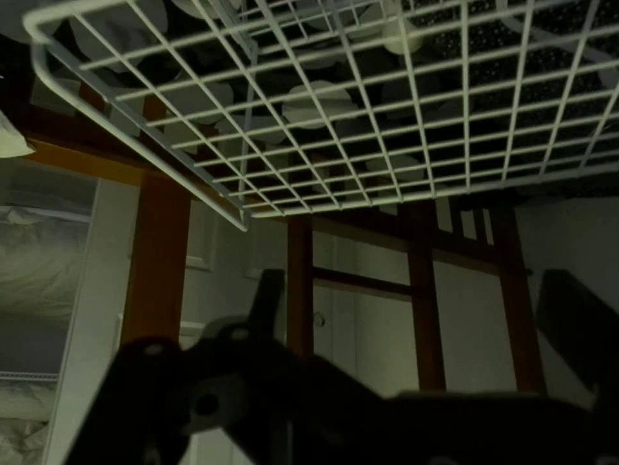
As for pixel x=54, y=181 and pixel x=448, y=232, the farther away is pixel x=54, y=181.
The camera depth at pixel x=35, y=188 is 178cm.
Of the two, pixel x=309, y=267 and pixel x=69, y=421, the one nearest the camera is pixel x=309, y=267.
From the look of it, pixel x=374, y=294 is 114cm from the camera.
The range from the camera to pixel x=13, y=294 is 174cm.
Pixel x=309, y=267 lies at a distance from pixel x=35, y=188 of about 130cm.
Pixel x=54, y=181 and pixel x=69, y=421 sit about 91cm from each other.
